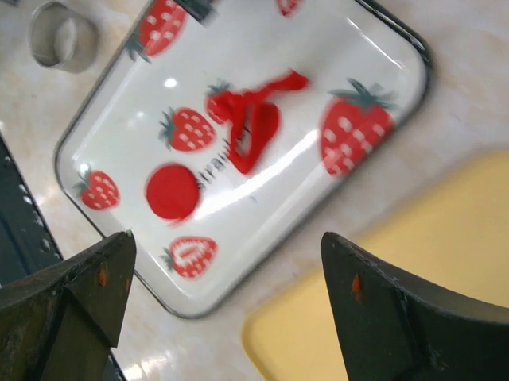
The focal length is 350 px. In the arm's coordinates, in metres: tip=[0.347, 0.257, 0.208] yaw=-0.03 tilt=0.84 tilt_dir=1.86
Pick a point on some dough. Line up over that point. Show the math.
Dough: at (251, 119)
Where the gripper would land: (294, 199)
Gap right in the image ~ -0.040 m
Gap up in the image ~ 0.076 m
Image right, in the arm's axes = (cos(yaw), sin(yaw)) = (cos(-0.03), sin(-0.03)) = (1.000, -0.030)
Image up, in the arm's axes = (-sin(yaw), cos(yaw)) = (0.030, 1.000)
Move = gap right * image right + gap up * image up = -0.040 * (1.000, -0.030) + 0.076 * (0.030, 1.000) = (-0.038, 0.077) m
Target = tip + move = (0.347, 0.257) + (-0.038, 0.077) = (0.309, 0.334) m
Length of the move = sqrt((-0.038)**2 + 0.077**2) = 0.086 m
Lined up already (within 0.02 m)? 0.086 >= 0.02, so no
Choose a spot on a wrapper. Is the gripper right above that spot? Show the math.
Wrapper: at (172, 192)
Where the gripper would land: (294, 199)
Gap right in the image ~ -0.132 m
Gap up in the image ~ 0.002 m
Image right, in the arm's axes = (cos(yaw), sin(yaw)) = (cos(-0.03), sin(-0.03)) = (1.000, -0.030)
Image up, in the arm's axes = (-sin(yaw), cos(yaw)) = (0.030, 1.000)
Move = gap right * image right + gap up * image up = -0.132 * (1.000, -0.030) + 0.002 * (0.030, 1.000) = (-0.132, 0.006) m
Target = tip + move = (0.347, 0.257) + (-0.132, 0.006) = (0.215, 0.263) m
Length of the move = sqrt((-0.132)**2 + 0.006**2) = 0.132 m
Lined up (within 0.02 m)? 0.132 >= 0.02, so no
